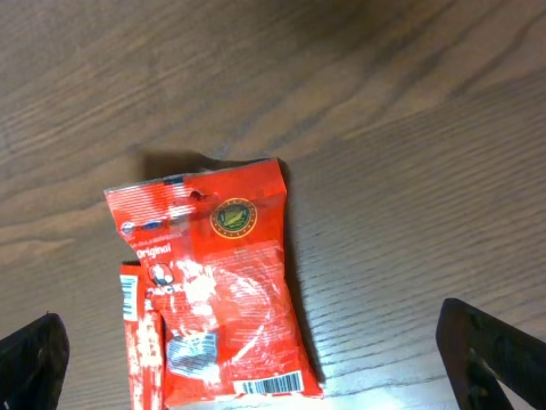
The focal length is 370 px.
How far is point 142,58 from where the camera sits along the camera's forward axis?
254 mm

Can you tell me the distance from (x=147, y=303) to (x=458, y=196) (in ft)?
0.721

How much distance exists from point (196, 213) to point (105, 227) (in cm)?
9.0

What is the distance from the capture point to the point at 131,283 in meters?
0.265

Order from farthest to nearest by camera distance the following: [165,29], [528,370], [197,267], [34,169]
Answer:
[34,169], [165,29], [197,267], [528,370]

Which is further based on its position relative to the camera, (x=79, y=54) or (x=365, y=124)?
(x=79, y=54)

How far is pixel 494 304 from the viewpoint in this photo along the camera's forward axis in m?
0.236

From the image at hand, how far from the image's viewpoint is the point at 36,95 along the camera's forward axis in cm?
27.0

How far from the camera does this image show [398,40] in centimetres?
23.0

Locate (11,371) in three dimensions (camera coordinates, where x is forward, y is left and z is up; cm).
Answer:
(7.0, 5.3, -3.4)

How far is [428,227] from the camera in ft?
0.779

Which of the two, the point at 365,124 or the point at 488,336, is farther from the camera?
the point at 365,124

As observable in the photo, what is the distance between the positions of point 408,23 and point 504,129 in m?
0.084

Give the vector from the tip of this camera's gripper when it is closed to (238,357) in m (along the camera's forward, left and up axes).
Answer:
(0.136, 0.014, -0.061)

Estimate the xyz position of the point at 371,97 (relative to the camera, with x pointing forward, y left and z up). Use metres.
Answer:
(0.235, -0.061, 0.067)

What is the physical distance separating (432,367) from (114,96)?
0.286 m

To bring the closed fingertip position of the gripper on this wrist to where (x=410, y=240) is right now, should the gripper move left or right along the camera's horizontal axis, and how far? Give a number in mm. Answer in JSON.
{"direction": "right", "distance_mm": 94}

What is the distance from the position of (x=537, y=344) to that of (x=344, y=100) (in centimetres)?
18.9

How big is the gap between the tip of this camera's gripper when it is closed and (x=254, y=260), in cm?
12.7

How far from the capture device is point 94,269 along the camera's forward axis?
27.7 centimetres

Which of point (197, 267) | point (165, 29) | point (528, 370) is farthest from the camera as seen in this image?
point (165, 29)

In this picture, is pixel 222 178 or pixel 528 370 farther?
pixel 222 178

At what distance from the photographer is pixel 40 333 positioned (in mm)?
81

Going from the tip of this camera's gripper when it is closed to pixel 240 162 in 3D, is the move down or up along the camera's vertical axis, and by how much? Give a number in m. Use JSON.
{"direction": "up", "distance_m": 0.064}

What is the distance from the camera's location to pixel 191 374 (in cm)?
23.9

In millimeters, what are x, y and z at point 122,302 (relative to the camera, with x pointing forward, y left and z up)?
(276, 117, -75)

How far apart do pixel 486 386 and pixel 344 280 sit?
164 mm
